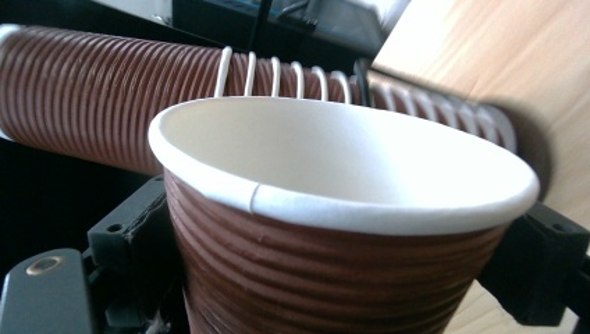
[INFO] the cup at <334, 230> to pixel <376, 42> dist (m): 1.804
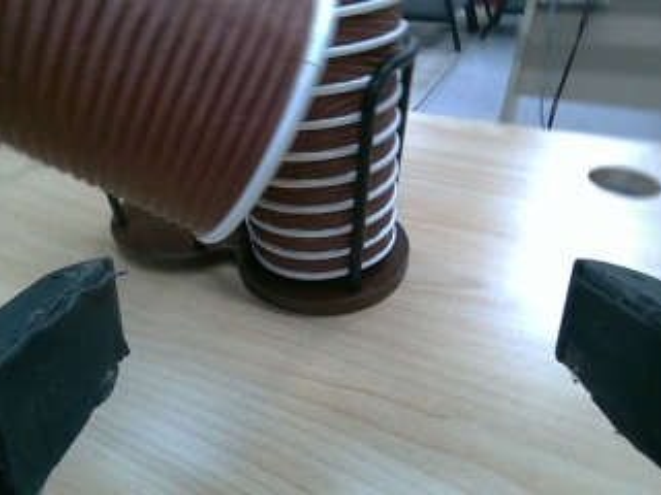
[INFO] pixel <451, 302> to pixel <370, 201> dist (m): 0.077
